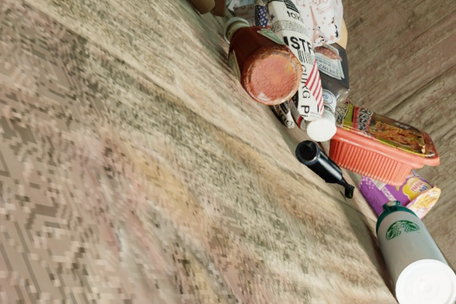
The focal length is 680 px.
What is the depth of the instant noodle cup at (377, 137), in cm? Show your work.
Endpoints: (336, 120), (440, 162)
Actual span ≈ 17.3 cm
Span in pixels = sqrt((440 - 336)^2 + (162 - 120)^2) = 112 px
Depth = focal length * actual span / span in pixels = 680 * 17.3 / 112 = 105.0 cm
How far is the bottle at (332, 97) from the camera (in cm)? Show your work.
Endpoints: (337, 43), (319, 142)
Actual span ≈ 13.2 cm
Span in pixels = sqrt((337 - 319)^2 + (142 - 43)^2) = 101 px
Depth = focal length * actual span / span in pixels = 680 * 13.2 / 101 = 88.9 cm
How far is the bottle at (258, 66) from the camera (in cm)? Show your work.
Endpoints: (226, 21), (290, 98)
Actual span ≈ 10.6 cm
Span in pixels = sqrt((290 - 226)^2 + (98 - 21)^2) = 100 px
Depth = focal length * actual span / span in pixels = 680 * 10.6 / 100 = 72.1 cm
